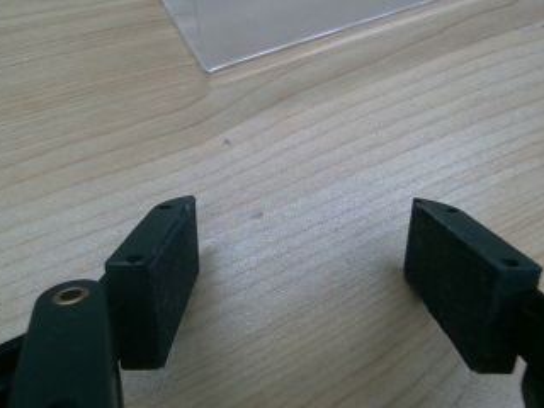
I want to know how far the spot at (x=434, y=249) is from the camera. Answer: 11.1 cm
Guess how far the spot at (x=504, y=340) is from the lens. Answer: 8.4 cm
Is the spot at (x=182, y=352) at less than 30 cm from the camera? Answer: yep
ok so the spot at (x=464, y=337) and the spot at (x=22, y=313), which one is further away from the camera in this shot Answer: the spot at (x=22, y=313)
What depth does the camera see the spot at (x=208, y=267) at? Answer: 15.0 cm
Distance, the spot at (x=464, y=337) to the spot at (x=504, y=340)? Answer: 1.0 cm
Report the point-to-point distance between the spot at (x=22, y=313) and the spot at (x=182, y=352). Answer: 6.0 cm
What depth would a depth sensor at the camera report for the spot at (x=480, y=325)? Answer: 8.6 cm
